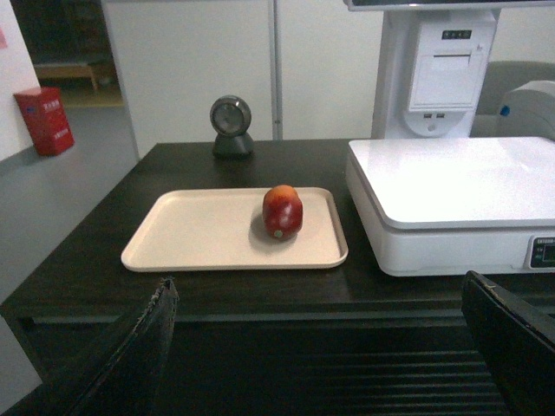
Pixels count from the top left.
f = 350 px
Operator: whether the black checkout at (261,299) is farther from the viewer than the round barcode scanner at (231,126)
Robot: No.
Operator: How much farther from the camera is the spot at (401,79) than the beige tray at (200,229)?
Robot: 9.0 centimeters.
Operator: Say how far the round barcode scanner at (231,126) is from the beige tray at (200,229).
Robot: 33.2 centimeters.
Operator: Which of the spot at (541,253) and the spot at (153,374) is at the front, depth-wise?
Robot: The spot at (153,374).
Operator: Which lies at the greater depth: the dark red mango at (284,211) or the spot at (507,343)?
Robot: The dark red mango at (284,211).
